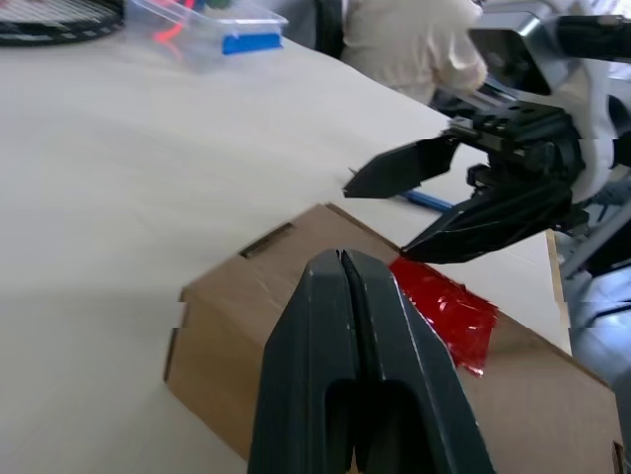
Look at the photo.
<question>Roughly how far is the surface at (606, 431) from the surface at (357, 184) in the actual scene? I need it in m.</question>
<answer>0.157 m</answer>
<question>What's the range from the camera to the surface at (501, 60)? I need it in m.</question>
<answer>0.189 m</answer>
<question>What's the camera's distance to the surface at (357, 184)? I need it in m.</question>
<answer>0.226 m</answer>
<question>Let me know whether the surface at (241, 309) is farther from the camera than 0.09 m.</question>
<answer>yes</answer>
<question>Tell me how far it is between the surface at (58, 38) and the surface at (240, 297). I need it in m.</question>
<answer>0.388 m</answer>
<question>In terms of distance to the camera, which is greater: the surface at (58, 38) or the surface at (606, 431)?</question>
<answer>the surface at (58, 38)</answer>
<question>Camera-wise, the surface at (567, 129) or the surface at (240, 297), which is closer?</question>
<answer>the surface at (240, 297)</answer>
